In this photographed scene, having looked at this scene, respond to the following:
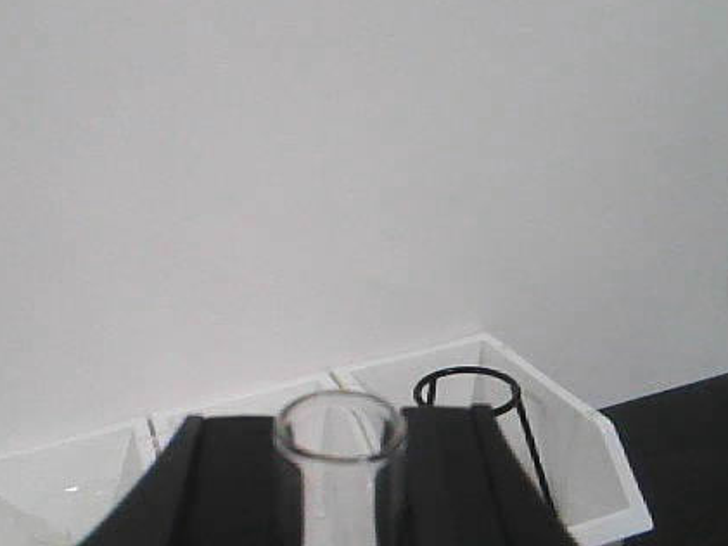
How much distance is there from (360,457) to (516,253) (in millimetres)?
693

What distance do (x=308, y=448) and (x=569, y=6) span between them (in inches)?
27.47

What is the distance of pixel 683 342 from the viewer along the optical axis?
88.4 centimetres

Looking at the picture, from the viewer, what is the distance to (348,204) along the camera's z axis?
70.9cm

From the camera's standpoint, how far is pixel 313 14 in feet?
2.148

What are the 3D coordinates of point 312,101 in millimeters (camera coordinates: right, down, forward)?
(-41, -137, 673)

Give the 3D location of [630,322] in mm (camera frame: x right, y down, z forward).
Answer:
(262, 49, 853)

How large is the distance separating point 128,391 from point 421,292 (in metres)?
0.263

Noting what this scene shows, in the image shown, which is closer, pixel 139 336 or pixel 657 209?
pixel 139 336

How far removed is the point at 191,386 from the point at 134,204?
0.161 meters

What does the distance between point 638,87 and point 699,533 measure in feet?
1.257

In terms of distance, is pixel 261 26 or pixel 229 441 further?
pixel 261 26

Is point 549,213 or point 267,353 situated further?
point 549,213

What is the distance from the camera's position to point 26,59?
59.0 centimetres

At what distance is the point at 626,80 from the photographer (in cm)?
77.2

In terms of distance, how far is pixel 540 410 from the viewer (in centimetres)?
69.2

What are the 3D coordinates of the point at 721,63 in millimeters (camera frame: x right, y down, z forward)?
(331, -195, 803)

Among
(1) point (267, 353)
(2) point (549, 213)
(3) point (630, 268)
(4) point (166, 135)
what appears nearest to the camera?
(4) point (166, 135)

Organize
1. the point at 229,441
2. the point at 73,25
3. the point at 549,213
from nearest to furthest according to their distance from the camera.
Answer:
the point at 229,441, the point at 73,25, the point at 549,213

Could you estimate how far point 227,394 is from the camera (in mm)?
718

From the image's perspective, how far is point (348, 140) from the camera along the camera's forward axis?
2.274 feet

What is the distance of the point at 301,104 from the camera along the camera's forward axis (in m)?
0.671

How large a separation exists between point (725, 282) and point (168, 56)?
59.5cm
